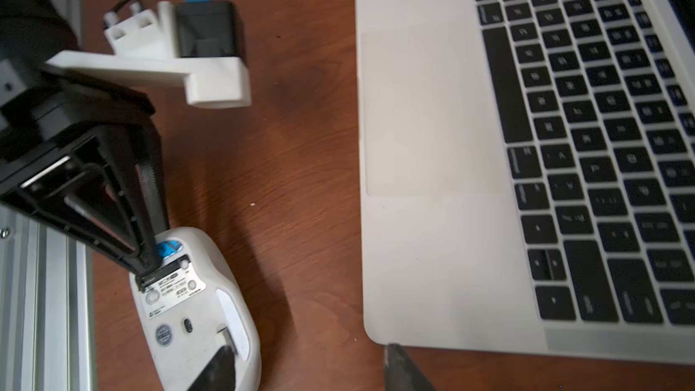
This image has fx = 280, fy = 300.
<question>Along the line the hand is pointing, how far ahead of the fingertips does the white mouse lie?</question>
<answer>0.059 m</answer>
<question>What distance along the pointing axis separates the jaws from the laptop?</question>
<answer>0.140 m</answer>
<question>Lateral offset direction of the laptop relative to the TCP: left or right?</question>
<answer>right</answer>
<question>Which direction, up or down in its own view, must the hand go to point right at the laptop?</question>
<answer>up</answer>
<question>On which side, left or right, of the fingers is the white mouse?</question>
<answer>left</answer>
